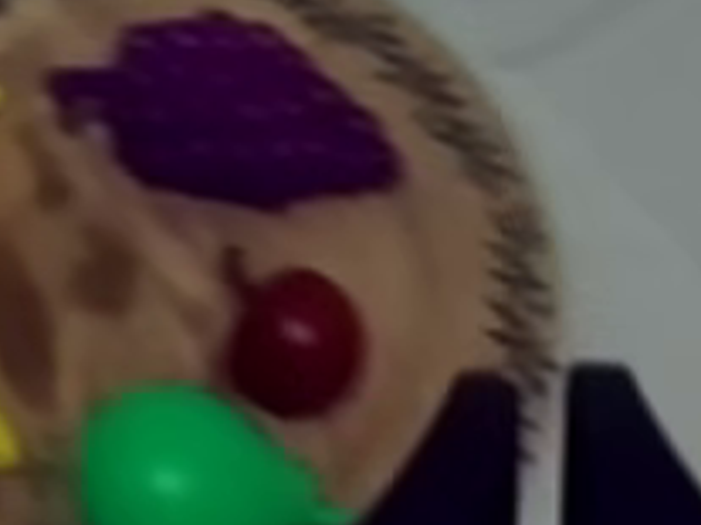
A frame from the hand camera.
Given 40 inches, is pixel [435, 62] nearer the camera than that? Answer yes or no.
Yes.

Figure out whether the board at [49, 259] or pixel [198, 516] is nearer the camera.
Pixel [198, 516].

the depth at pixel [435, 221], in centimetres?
Roughly 49.4 centimetres.

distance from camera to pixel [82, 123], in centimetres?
Roughly 49.7 centimetres.

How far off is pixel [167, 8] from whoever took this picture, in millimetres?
Roughly 521 millimetres.

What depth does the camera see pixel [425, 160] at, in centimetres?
Roughly 50.4 centimetres.

